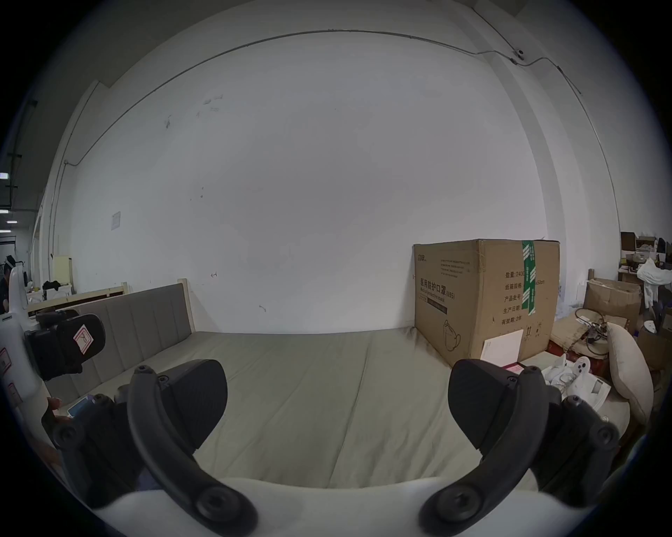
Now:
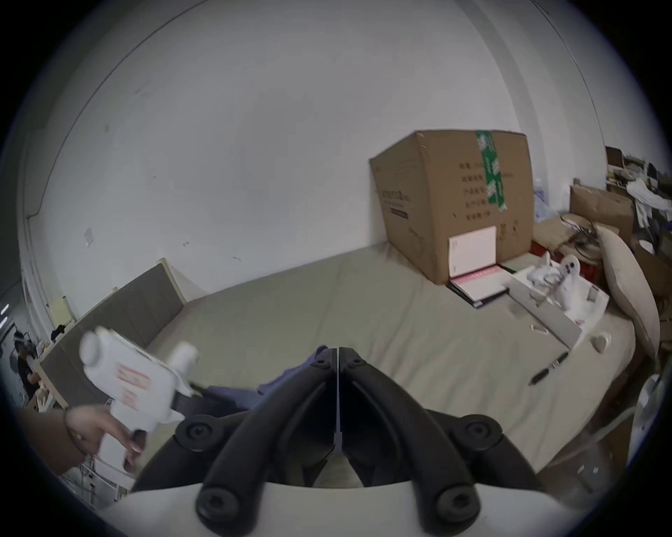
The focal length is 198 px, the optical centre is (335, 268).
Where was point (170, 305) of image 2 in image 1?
[179, 329]
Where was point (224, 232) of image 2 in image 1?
[257, 279]
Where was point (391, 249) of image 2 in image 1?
[419, 336]
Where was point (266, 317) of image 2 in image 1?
[290, 382]
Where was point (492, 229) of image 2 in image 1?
[520, 331]
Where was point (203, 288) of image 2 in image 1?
[216, 324]
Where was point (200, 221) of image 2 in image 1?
[234, 259]
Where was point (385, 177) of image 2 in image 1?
[429, 268]
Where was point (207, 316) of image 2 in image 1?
[219, 358]
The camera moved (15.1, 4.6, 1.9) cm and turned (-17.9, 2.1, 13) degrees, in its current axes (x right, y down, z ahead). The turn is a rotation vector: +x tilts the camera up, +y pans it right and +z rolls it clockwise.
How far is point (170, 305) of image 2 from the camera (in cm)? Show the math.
Match in image 1: (179, 329)
Lens distortion: too large to triangulate
Depth ≈ 104.2 cm
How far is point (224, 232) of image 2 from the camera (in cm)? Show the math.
Match in image 1: (257, 279)
Lens distortion: too large to triangulate
Depth ≈ 108.3 cm
